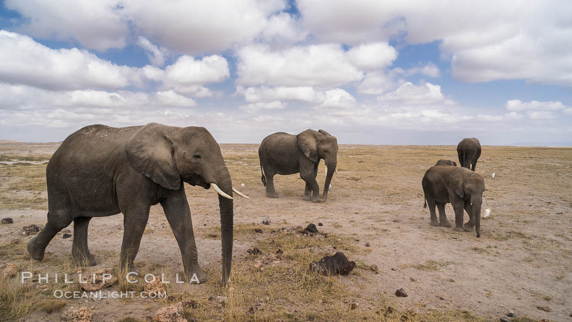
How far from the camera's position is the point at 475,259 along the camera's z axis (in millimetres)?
6801

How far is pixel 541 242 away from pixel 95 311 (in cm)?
960

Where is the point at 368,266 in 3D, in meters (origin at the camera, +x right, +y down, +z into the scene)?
(1.62, 2.06, 6.23)

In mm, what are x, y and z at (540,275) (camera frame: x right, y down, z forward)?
(4846, 2177, 6055)

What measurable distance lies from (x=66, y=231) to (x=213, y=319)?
647cm

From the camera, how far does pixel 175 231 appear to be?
5.56 m

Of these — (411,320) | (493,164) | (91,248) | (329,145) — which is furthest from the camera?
(493,164)

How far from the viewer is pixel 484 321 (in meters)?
4.37

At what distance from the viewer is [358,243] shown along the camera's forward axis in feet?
25.3

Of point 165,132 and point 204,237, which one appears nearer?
point 165,132

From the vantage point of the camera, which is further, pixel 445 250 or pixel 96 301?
pixel 445 250

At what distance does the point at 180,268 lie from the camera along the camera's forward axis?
605 centimetres

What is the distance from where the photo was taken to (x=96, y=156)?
5.50m

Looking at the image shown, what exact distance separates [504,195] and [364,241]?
9583mm

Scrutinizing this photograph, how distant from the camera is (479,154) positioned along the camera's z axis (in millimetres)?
18812

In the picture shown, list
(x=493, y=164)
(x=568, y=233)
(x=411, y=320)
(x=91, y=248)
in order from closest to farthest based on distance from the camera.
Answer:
1. (x=411, y=320)
2. (x=91, y=248)
3. (x=568, y=233)
4. (x=493, y=164)

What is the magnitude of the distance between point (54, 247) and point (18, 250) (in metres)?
0.63

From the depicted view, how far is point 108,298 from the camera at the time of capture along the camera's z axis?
4617 mm

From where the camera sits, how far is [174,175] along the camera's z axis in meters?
4.91

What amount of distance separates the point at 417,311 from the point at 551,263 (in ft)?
13.7

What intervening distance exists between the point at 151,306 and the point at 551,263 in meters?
7.71

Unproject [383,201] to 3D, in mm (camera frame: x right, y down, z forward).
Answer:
(3937, 1654, 12883)

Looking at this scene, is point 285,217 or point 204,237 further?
point 285,217
